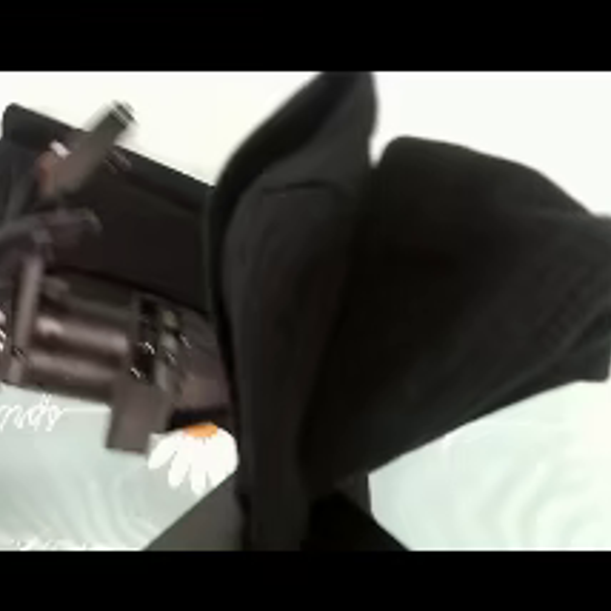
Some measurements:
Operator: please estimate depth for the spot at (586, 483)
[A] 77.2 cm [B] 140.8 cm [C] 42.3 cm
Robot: [C]
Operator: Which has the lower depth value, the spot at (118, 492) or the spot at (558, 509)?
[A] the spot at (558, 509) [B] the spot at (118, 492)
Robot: [A]
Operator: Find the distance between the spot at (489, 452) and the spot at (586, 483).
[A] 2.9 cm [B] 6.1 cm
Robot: [B]
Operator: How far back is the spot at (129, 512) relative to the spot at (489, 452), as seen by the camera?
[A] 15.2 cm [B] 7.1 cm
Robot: [B]
